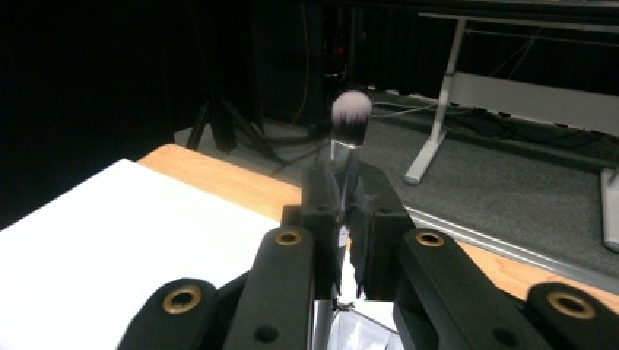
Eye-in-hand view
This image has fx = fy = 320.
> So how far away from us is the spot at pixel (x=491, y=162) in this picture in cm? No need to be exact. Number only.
158
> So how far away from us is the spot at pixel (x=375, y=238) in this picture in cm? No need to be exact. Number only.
8
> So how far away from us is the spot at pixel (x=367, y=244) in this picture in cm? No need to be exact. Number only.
8
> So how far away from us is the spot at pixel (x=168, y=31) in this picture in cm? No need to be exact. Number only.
133
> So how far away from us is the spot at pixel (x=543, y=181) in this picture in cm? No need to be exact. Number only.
145
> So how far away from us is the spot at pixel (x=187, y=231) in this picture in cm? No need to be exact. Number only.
45
